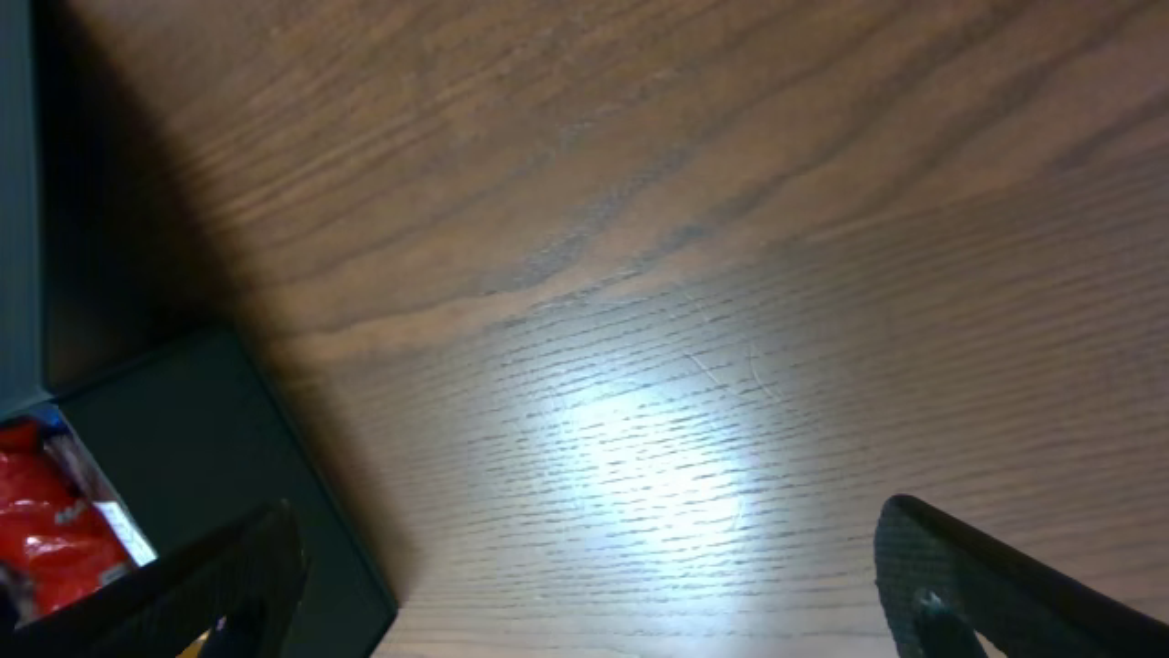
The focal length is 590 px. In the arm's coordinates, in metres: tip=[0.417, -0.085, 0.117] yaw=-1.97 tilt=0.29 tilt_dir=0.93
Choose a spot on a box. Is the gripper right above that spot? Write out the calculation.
Box: pixel (148, 375)
Where the gripper would land: (681, 302)
Offset right in the image ≈ -0.207 m
Offset up in the image ≈ -0.037 m
Image right, in the arm's axes = (cos(yaw), sin(yaw)) = (cos(-1.97), sin(-1.97)) = (-0.389, -0.921)
Image up, in the arm's axes = (-sin(yaw), cos(yaw)) = (0.921, -0.389)
Move = offset right × image right + offset up × image up = -0.207 × (-0.389, -0.921) + (-0.037) × (0.921, -0.389) = (0.046, 0.205) m
New position = tip + move = (0.417, -0.085) + (0.046, 0.205) = (0.463, 0.120) m
Length of the move = √(0.046² + 0.205²) = 0.210 m
Lined up (within 0.02 m)? 0.210 ≥ 0.02, so no
